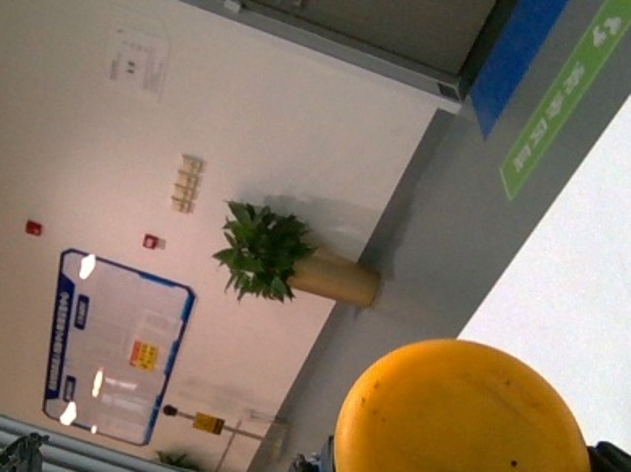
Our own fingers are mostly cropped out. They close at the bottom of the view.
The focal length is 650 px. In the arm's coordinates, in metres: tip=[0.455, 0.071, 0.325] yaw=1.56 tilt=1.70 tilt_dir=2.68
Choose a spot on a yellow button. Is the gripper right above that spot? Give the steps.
Yellow button: pixel (466, 466)
Spot straight below the gripper: (329, 468)
Gap right in the picture ≈ 0.008 m
Gap up in the picture ≈ -0.011 m
Picture right, in the arm's axes = (cos(yaw), sin(yaw)) = (cos(1.56), sin(1.56)) = (0.011, 1.000)
Picture up, in the arm's axes = (-sin(yaw), cos(yaw)) = (-1.000, 0.011)
Move = gap right · picture right + gap up · picture up = 0.008 · (0.011, 1.000) + (-0.011) · (-1.000, 0.011) = (0.011, 0.008) m
New position = tip + move = (0.455, 0.071) + (0.011, 0.008) = (0.466, 0.079) m
Length of the move = √(0.011² + 0.008²) = 0.014 m
Lined up (within 0.02 m)? 0.014 < 0.02, so yes
